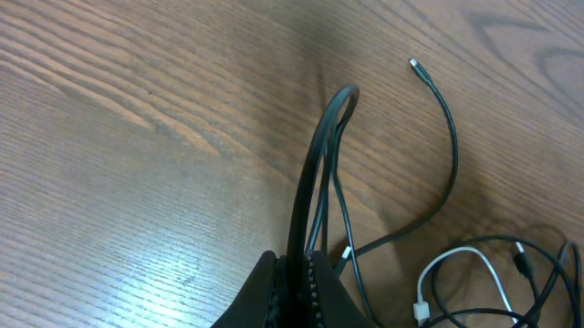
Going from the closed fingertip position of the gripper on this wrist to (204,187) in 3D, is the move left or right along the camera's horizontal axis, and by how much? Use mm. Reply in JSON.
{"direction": "left", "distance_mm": 77}

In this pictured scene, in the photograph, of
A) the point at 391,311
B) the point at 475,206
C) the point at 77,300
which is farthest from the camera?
the point at 475,206

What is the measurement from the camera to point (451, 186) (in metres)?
0.303

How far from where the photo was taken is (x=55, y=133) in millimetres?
239

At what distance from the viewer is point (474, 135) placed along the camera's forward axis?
0.316 m

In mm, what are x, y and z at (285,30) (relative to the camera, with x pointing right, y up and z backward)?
(-9, 129, -284)

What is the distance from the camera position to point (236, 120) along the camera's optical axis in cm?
26.8

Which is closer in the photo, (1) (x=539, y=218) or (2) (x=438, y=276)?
(2) (x=438, y=276)

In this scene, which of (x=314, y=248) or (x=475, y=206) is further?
(x=475, y=206)

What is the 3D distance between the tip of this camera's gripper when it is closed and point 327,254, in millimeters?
188

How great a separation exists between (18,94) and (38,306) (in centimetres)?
16.9

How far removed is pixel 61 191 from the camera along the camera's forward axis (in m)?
0.237

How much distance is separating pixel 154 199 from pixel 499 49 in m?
0.393

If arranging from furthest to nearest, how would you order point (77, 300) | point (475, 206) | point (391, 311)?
point (475, 206), point (391, 311), point (77, 300)

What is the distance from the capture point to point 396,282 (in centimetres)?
28.5

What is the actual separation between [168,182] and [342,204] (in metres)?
0.157

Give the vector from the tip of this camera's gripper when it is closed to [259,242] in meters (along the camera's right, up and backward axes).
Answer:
(-0.030, -0.036, -0.168)

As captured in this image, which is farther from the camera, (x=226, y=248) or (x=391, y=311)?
(x=391, y=311)

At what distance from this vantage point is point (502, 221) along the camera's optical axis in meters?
0.314

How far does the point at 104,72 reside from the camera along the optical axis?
0.820ft

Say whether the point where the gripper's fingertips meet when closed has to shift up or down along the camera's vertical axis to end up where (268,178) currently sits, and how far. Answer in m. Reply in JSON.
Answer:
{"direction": "up", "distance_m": 0.022}

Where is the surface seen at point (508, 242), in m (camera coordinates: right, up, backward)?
(0.229, -0.083, -0.313)

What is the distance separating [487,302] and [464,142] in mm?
168

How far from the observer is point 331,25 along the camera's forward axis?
29.4 cm

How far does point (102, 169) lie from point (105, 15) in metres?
0.134

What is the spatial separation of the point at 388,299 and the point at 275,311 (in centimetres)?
24.6

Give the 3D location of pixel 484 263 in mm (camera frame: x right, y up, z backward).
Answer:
(199, -103, -306)
